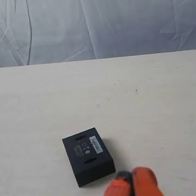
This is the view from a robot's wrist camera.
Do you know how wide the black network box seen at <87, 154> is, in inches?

2.1

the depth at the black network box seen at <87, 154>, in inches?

14.5

